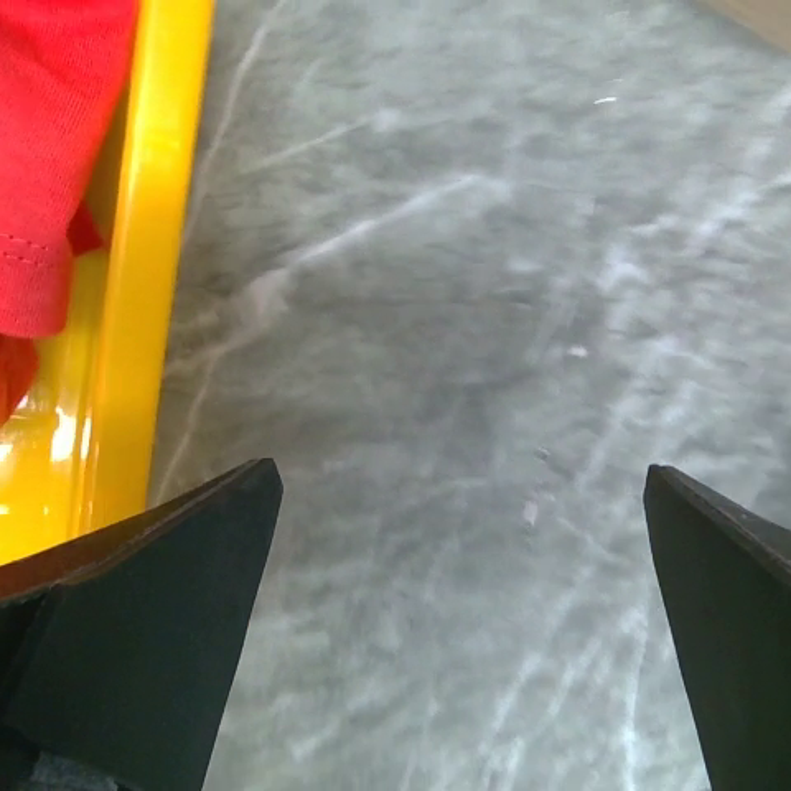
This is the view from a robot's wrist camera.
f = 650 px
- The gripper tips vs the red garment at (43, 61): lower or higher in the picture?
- Lower
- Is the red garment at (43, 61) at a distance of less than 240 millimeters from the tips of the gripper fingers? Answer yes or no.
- Yes
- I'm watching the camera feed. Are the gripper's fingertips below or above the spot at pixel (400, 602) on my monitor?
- Above
